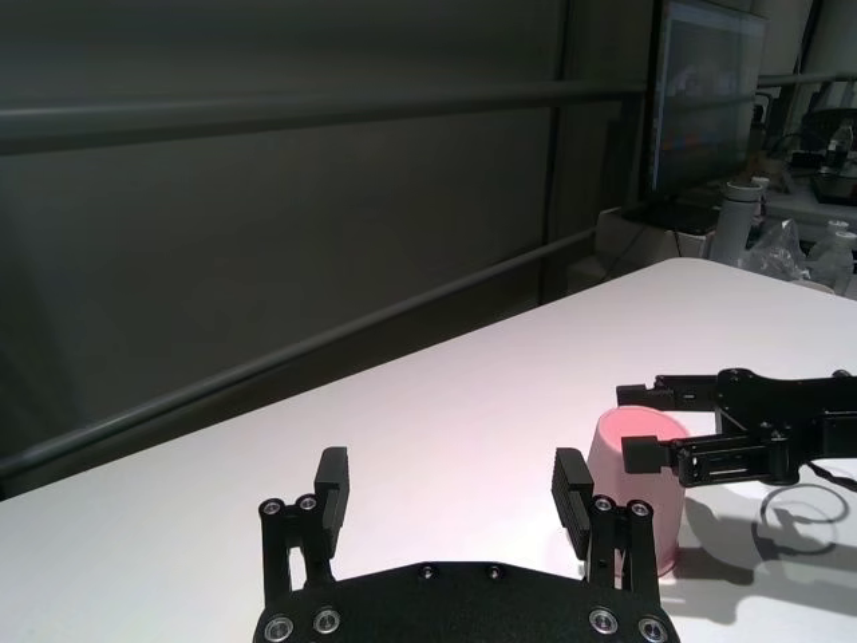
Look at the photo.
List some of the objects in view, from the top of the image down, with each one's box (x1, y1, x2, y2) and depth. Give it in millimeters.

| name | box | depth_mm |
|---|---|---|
| flat screen monitor | [641, 0, 766, 197] | 1075 |
| clear plastic bottle | [820, 118, 854, 174] | 1759 |
| clear plastic bag | [739, 220, 809, 281] | 1051 |
| clear plastic bottle | [807, 220, 849, 263] | 978 |
| clear plastic bottle | [810, 230, 857, 295] | 979 |
| pink cup | [588, 406, 688, 575] | 285 |

